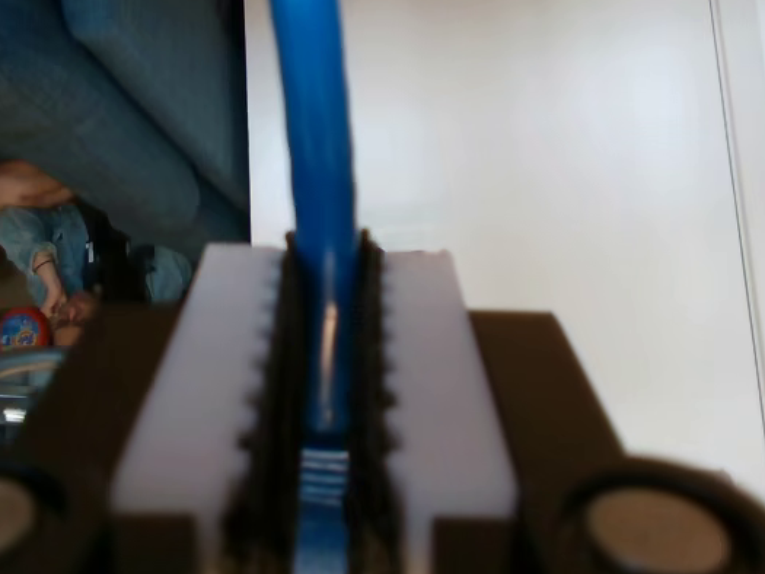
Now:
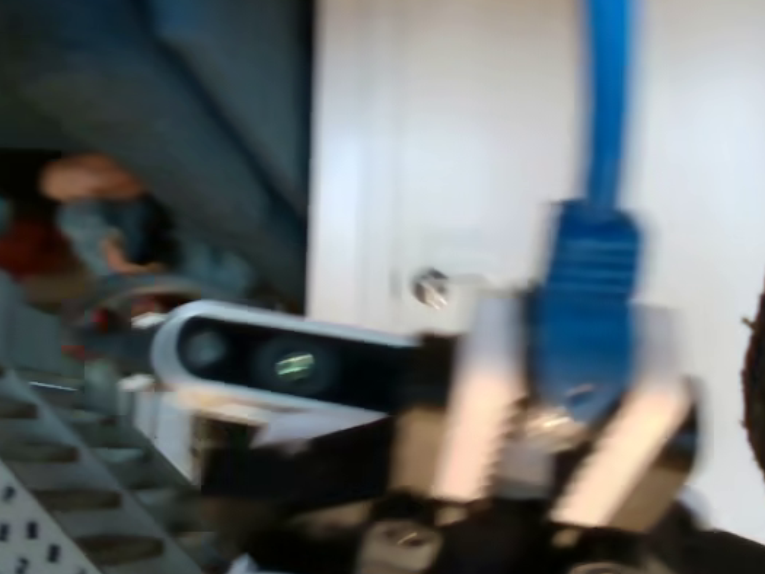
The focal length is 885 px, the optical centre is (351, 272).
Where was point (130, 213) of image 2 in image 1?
[63, 216]
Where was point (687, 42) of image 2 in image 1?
[605, 8]
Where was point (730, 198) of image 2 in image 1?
[657, 159]
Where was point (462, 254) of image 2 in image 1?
[401, 233]
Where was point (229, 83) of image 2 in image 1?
[149, 79]
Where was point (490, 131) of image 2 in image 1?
[419, 109]
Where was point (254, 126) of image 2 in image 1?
[179, 120]
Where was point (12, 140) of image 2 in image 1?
out of view
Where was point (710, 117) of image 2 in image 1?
[632, 80]
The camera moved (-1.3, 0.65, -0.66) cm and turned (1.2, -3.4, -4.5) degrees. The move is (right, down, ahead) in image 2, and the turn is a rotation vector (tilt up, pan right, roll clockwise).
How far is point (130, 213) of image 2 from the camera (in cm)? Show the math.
Match in image 1: (63, 216)
Lens distortion: small
With the camera's turn undone = (63, 216) rotated by (-1.2, 3.4, 4.5) degrees = (125, 215)
Shift in x = 125 − 130 = -5 px, too small to triangulate
Depth by eye ≈ 259.1 cm
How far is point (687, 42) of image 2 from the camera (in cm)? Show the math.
Match in image 1: (605, 8)
Lens distortion: small
With the camera's turn undone = (605, 8) rotated by (-1.2, 3.4, 4.5) degrees = (681, 46)
Shift in x = 681 − 687 = -6 px, too small to triangulate
Depth by eye ≈ 170.5 cm
